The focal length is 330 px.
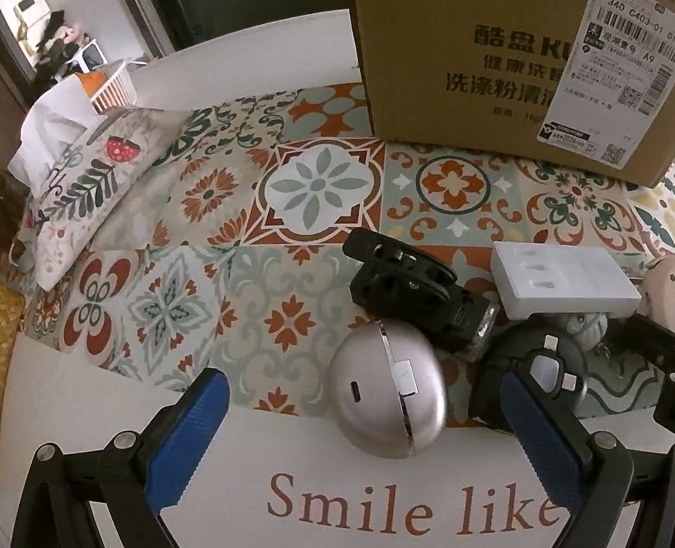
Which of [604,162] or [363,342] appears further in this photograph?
[604,162]

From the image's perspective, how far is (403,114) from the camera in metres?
0.201

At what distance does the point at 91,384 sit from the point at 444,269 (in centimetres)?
25.6

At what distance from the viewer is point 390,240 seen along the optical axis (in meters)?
0.138

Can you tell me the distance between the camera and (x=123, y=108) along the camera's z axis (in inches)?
10.64

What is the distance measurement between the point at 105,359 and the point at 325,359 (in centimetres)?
17.2

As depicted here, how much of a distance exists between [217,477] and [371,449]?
91 millimetres

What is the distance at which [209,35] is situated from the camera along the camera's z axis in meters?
0.534

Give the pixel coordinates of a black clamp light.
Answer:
(412, 288)

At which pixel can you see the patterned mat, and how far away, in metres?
[314, 192], 0.225 metres

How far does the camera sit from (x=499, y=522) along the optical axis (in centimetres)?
11.0

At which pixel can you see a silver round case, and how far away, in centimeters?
(384, 422), 12.3 centimeters

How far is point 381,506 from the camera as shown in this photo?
128 millimetres

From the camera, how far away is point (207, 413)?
0.314 feet

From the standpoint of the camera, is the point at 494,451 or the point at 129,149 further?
the point at 129,149

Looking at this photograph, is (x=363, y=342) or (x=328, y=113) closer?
(x=363, y=342)

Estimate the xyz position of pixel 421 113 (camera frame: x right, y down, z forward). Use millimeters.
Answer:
(54, -107, 196)

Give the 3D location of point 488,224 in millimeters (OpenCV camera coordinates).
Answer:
(91, -30, 185)

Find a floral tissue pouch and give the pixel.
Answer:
[82, 180]

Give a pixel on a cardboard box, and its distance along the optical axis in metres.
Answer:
(503, 62), 0.142 metres

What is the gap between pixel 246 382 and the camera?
0.171 m

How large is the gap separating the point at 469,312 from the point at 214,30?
73.2 cm

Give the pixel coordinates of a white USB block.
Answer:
(562, 282)
